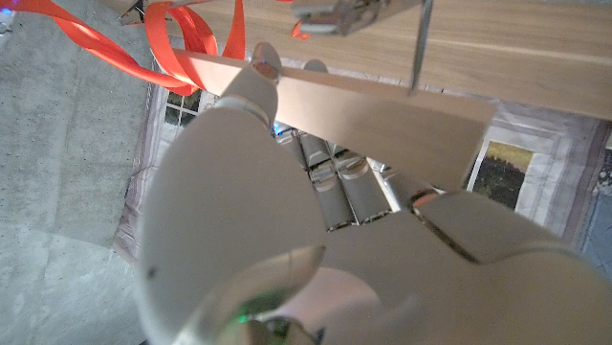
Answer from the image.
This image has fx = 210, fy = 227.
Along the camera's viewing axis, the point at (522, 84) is 369 millimeters out.
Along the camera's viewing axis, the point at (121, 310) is 1093 millimeters out.
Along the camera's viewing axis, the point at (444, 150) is 78 millimeters out.
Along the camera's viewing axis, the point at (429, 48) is 359 millimeters out.
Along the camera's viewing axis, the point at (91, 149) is 781 millimeters out.
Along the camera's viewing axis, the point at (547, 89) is 360 millimeters out.
